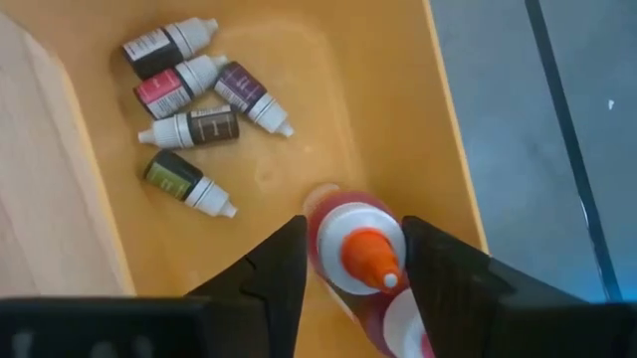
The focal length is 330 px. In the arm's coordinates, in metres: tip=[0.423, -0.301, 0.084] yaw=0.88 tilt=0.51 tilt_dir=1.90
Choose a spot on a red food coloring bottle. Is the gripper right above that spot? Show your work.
Red food coloring bottle: pixel (358, 244)
Spot straight below the gripper: (350, 233)
Error right in the image ≈ -0.004 m
Error up in the image ≈ -0.001 m
Image right, in the arm's axes = (cos(yaw), sin(yaw)) = (cos(0.88), sin(0.88)) = (0.637, 0.771)
Image up, in the arm's axes = (-sin(yaw), cos(yaw)) = (-0.771, 0.637)
Move = error right × image right + error up × image up = -0.004 × (0.637, 0.771) + (-0.001) × (-0.771, 0.637) = (-0.002, -0.004) m
Goal = tip + move = (0.423, -0.301) + (-0.002, -0.004) = (0.421, -0.305) m
Length of the move = √((-0.002)² + (-0.004)²) = 0.004 m
Lined up (within 0.02 m)? 0.004 < 0.02, so yes
